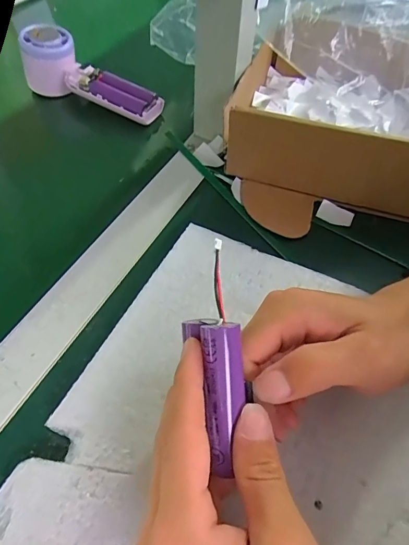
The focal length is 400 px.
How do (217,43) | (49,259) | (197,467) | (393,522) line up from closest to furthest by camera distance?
(197,467)
(393,522)
(217,43)
(49,259)

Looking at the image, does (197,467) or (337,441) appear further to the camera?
(337,441)

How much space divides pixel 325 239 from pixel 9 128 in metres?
0.564

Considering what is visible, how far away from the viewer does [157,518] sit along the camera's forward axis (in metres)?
0.139

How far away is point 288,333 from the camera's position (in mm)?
190

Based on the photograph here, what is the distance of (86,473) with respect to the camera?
0.692 feet

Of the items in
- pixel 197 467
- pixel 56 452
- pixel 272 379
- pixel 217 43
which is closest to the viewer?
pixel 197 467

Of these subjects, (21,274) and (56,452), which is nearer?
(56,452)

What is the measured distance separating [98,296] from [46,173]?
19.93 inches

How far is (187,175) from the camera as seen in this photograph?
38.2 cm

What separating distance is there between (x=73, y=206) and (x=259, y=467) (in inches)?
26.85

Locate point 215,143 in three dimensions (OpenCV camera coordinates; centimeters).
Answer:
(1.1, -13.2, 40.9)

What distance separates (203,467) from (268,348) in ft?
0.204

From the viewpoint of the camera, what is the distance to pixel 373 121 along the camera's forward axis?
383 mm

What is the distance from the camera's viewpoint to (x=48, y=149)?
2.223 feet

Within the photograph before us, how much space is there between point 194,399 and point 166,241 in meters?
0.171

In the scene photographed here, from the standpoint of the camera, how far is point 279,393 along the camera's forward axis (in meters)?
0.180

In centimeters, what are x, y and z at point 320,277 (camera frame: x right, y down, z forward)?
(8.5, 0.4, 29.2)

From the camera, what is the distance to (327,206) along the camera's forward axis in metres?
0.349

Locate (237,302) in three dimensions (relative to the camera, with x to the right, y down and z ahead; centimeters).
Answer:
(2.3, 2.2, 28.2)

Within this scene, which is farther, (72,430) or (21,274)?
(21,274)

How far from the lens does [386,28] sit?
14.20 inches

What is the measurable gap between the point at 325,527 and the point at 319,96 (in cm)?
36.5
